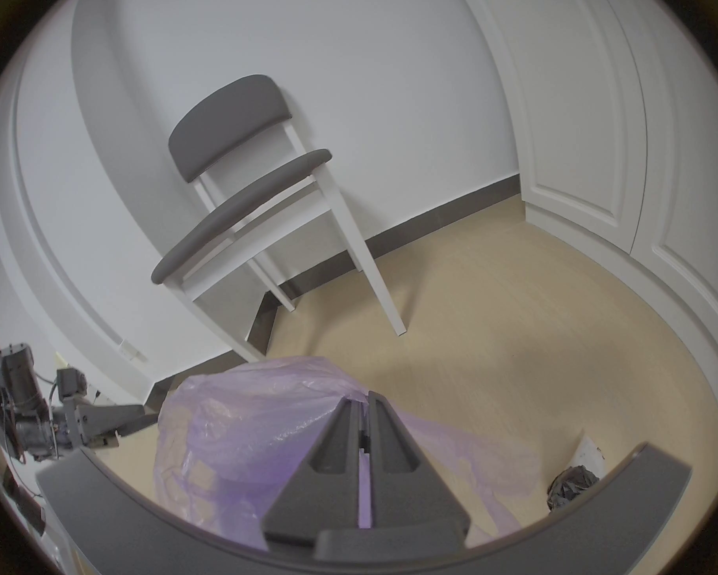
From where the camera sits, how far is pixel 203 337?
0.60 meters

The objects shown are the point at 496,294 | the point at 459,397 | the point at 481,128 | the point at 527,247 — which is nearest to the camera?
the point at 459,397

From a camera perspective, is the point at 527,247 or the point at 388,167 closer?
the point at 527,247

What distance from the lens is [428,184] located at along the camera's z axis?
69.9 centimetres

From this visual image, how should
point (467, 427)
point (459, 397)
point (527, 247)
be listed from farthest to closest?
point (527, 247) > point (459, 397) > point (467, 427)

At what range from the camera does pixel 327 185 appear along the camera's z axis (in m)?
0.29

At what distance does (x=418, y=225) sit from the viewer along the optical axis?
781 millimetres

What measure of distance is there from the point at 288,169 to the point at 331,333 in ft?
1.58

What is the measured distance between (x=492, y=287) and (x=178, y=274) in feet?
2.33

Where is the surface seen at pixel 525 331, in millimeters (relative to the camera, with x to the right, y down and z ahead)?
(358, 94, 359)

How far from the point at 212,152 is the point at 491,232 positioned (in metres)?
0.95

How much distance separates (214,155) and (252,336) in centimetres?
59.6

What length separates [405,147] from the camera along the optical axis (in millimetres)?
612

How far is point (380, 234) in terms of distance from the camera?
30.77 inches

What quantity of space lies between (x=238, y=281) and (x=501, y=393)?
86.7cm

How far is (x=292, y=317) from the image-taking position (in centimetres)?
78.5

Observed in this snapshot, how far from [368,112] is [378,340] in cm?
69.9

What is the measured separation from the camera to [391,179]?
2.207 ft

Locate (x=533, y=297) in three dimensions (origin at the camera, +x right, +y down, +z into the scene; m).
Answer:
(0.422, 0.024, 0.400)

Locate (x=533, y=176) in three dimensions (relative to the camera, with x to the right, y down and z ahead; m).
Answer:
(0.525, -0.337, 0.450)

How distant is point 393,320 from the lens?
1.571ft

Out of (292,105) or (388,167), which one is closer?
(292,105)

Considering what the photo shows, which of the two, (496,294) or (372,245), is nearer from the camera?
(496,294)
